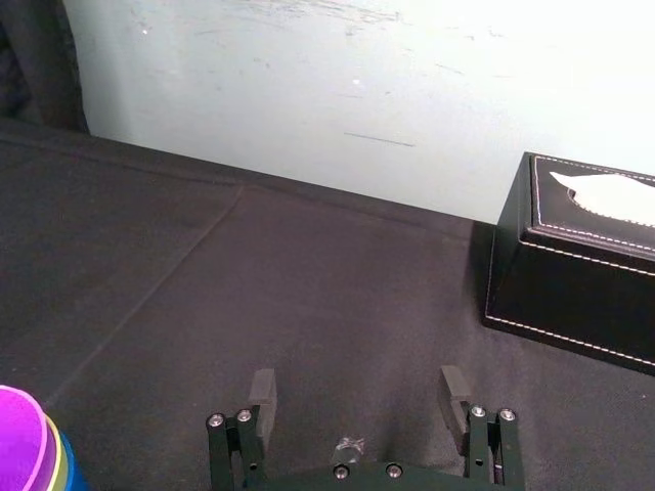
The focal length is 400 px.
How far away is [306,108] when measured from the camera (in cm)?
69.8

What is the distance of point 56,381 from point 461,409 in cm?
25.4

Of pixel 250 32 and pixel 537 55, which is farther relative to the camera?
pixel 250 32

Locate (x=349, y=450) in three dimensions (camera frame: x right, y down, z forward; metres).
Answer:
(0.011, 0.117, 0.236)

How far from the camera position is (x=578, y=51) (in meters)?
0.521

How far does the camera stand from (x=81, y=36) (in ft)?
2.502

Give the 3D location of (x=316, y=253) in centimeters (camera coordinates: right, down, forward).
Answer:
(-1.4, 0.1, 37.6)

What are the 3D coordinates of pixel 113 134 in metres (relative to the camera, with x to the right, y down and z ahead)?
(-0.483, -0.260, 0.884)

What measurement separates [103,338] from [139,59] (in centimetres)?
65.8

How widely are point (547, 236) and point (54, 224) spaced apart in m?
0.425

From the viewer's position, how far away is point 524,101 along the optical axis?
576 mm

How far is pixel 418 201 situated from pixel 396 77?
0.218 metres

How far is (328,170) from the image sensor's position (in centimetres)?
75.8

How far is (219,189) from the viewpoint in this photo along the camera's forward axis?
0.449 meters

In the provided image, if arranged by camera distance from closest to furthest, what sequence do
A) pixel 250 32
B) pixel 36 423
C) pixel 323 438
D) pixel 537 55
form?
pixel 36 423
pixel 323 438
pixel 537 55
pixel 250 32

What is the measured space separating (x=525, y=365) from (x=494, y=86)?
442mm

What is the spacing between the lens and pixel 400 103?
2.093 feet

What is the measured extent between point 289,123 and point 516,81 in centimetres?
37.4

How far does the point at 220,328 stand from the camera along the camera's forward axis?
0.989ft

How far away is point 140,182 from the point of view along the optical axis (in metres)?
0.452

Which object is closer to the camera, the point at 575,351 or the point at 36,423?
the point at 36,423

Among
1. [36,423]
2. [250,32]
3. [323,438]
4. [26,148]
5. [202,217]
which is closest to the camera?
[36,423]

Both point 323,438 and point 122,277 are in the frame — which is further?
point 122,277
